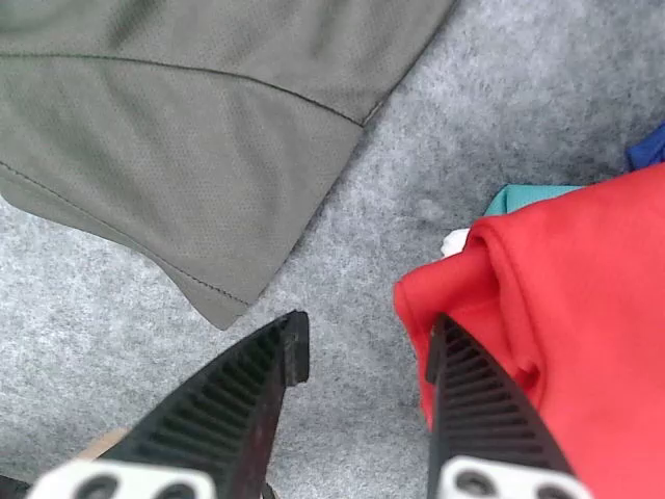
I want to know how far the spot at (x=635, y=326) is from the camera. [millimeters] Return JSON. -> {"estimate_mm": 108}
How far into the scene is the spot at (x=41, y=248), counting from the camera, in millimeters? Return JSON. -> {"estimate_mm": 188}
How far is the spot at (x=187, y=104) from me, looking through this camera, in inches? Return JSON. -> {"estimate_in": 6.7}
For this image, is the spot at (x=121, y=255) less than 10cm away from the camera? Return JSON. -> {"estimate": false}
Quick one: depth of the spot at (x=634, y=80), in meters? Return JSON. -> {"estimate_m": 0.173}
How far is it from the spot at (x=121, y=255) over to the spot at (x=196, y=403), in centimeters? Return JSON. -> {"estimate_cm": 11.8}
